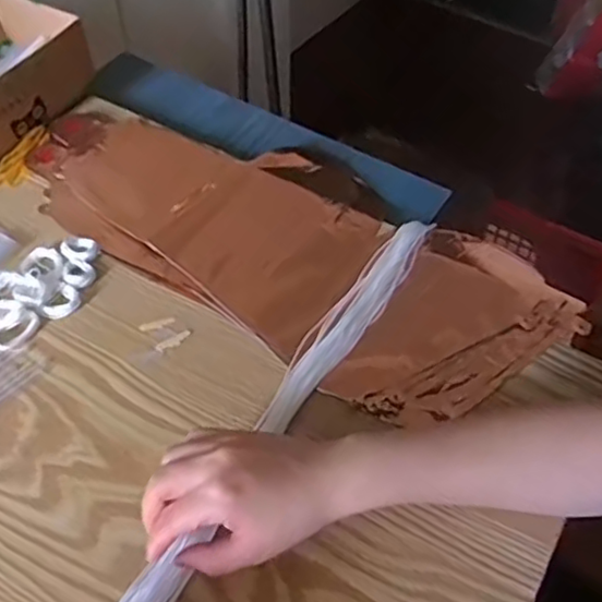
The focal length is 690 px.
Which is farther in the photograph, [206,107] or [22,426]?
[206,107]

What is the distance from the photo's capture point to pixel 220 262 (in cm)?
57.3

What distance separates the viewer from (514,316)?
55.9 cm

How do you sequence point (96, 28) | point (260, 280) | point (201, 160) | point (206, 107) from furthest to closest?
point (96, 28)
point (206, 107)
point (201, 160)
point (260, 280)

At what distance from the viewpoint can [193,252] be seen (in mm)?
577

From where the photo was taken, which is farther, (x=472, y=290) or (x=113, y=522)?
(x=472, y=290)

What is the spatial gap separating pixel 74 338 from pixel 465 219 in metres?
0.736

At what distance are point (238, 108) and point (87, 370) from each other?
352 mm

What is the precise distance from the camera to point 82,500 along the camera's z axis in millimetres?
454

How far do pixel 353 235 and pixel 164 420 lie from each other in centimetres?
23.0

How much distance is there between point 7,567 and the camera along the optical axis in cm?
42.8

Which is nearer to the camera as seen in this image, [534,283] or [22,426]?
[22,426]

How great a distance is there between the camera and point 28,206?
2.006ft

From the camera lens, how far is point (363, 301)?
0.546m

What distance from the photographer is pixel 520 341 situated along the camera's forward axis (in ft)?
1.767

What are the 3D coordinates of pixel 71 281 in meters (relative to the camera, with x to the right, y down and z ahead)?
(-0.183, -0.015, 0.557)

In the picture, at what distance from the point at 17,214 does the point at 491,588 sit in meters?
0.478

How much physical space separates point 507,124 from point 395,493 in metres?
1.945

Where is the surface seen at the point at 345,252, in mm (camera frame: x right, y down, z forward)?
(38, -41, 589)

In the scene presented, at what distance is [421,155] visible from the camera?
108.6 cm

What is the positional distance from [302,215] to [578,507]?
1.084ft

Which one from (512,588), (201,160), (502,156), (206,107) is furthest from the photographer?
(502,156)

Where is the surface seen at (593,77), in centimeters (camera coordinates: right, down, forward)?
(87.7, -66.8, 207.7)
